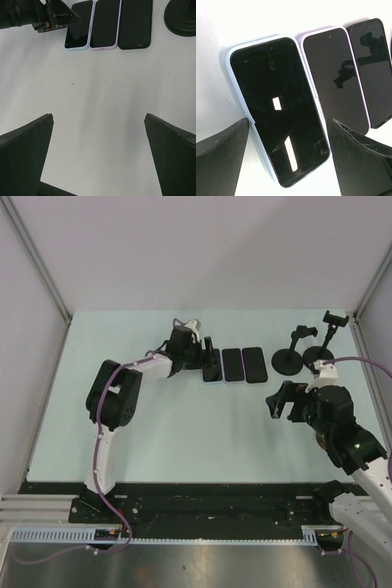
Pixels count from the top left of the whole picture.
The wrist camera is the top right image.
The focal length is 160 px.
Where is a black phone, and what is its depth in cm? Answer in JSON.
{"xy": [373, 69], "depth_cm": 22.3}
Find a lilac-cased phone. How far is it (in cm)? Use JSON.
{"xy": [334, 77], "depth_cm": 18.9}
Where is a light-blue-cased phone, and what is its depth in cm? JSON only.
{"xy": [279, 110], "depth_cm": 15.6}
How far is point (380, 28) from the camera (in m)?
0.228
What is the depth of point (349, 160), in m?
0.093
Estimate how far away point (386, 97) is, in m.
0.240
